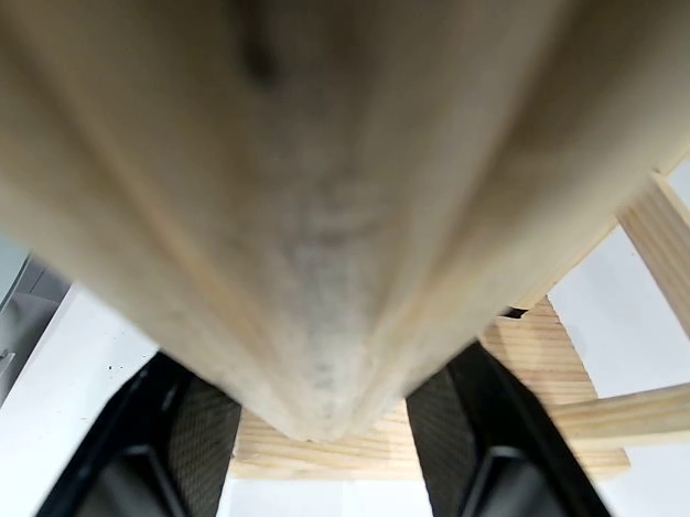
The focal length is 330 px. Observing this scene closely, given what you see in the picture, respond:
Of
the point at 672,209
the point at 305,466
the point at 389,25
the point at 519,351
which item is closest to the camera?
the point at 389,25

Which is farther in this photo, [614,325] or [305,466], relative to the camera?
[614,325]

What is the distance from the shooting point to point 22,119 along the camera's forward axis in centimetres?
5.2

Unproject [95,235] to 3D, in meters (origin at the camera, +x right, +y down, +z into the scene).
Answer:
(-0.042, -0.004, 0.056)

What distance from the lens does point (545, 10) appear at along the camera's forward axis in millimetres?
43

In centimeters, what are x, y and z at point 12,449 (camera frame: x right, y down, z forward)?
(-18.3, 10.5, 17.1)

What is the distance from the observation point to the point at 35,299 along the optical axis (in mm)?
225

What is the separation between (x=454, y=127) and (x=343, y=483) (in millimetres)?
198

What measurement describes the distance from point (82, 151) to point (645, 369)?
35.5cm

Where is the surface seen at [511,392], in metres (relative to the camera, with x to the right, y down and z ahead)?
(0.031, 0.025, 0.062)

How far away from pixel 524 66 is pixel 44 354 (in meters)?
0.280

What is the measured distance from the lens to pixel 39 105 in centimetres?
5.1

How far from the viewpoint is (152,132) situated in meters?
0.047

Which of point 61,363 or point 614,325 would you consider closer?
point 61,363

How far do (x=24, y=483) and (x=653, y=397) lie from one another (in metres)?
0.292

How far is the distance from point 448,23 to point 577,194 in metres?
0.037

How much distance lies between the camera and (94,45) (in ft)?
0.148

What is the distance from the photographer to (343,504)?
0.175 meters

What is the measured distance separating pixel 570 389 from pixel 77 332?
0.326m

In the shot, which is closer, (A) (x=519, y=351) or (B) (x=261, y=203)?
(B) (x=261, y=203)

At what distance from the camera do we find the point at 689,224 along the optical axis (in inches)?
5.08

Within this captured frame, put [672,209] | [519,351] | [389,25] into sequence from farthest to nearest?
1. [519,351]
2. [672,209]
3. [389,25]

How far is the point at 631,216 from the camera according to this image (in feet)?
0.483
